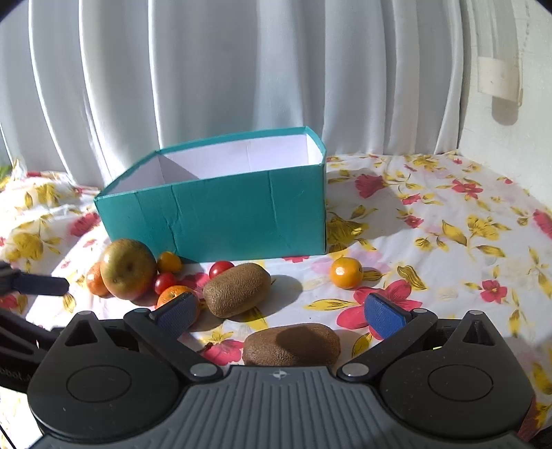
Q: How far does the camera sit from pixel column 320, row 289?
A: 0.258 meters
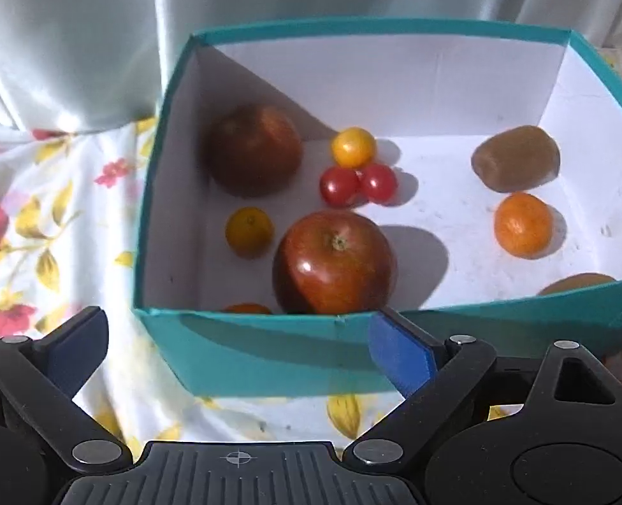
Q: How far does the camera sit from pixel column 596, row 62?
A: 0.276 meters
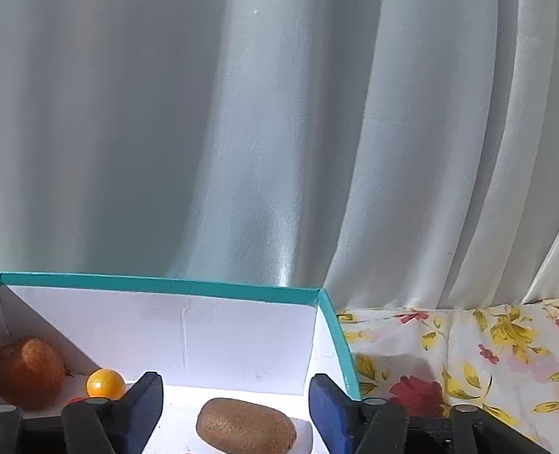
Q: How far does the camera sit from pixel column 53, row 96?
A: 0.303 meters
